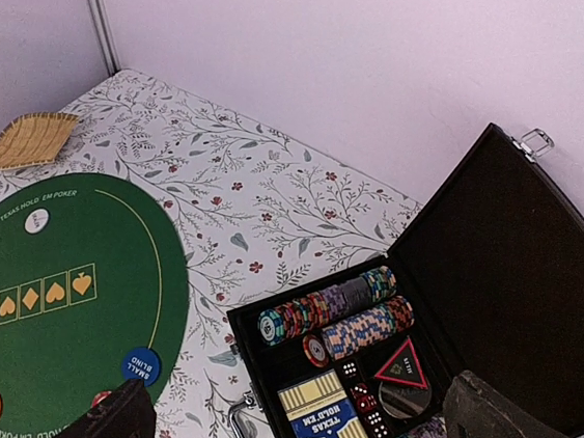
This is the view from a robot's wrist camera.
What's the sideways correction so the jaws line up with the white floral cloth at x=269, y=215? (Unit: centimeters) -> Left 3.7 centimeters
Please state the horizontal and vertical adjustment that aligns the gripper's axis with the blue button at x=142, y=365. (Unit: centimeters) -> Left 17.6 centimeters, down 21.7 centimeters
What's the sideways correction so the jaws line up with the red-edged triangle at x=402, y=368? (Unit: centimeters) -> Right 11.6 centimeters
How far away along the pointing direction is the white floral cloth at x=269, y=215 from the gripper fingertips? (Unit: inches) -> 15.4 inches
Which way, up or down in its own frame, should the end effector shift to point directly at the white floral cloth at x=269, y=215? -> Down
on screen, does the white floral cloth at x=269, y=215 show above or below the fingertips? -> Above
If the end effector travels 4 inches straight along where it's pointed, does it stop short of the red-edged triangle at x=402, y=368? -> Yes
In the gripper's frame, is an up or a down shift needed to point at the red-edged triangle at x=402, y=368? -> Down
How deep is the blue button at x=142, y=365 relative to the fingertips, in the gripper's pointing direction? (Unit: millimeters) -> 190 millimeters
